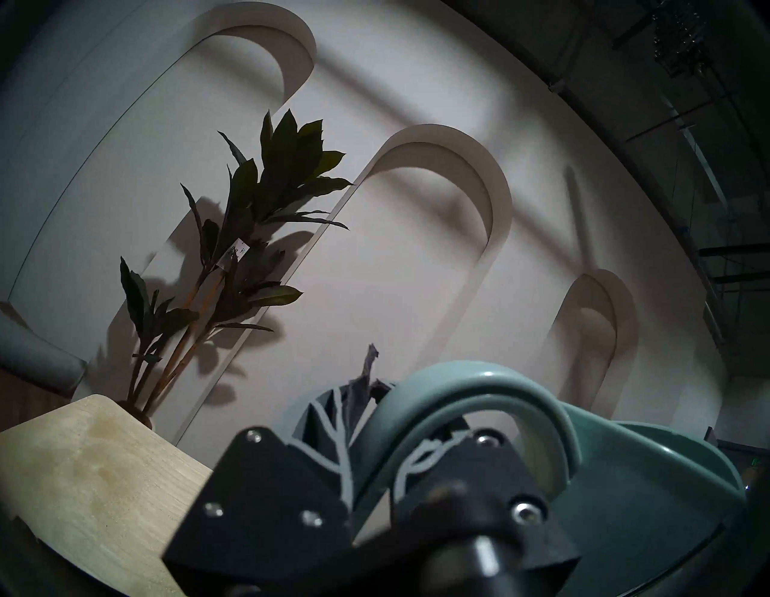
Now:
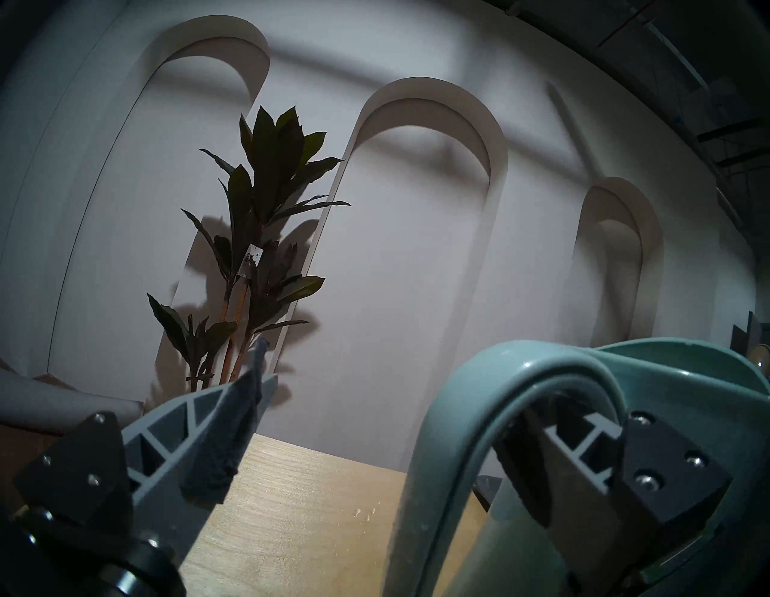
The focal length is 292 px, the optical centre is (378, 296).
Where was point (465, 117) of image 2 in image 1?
[480, 177]
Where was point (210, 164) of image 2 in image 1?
[223, 149]
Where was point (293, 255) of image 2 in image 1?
[278, 261]
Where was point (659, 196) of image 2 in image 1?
[645, 298]
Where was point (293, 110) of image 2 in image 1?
[319, 123]
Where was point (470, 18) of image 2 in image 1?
[513, 84]
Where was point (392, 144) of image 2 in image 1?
[405, 182]
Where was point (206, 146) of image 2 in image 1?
[225, 130]
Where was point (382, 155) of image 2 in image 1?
[392, 190]
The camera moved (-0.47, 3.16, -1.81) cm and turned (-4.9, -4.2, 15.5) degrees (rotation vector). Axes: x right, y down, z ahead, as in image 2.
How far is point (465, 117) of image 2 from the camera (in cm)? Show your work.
Same point in image 1: (480, 177)
Lens distortion: too large to triangulate
Estimated depth ≈ 160.8 cm
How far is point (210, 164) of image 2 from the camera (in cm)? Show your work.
Same point in image 1: (223, 149)
Lens distortion: too large to triangulate
Estimated depth ≈ 141.0 cm
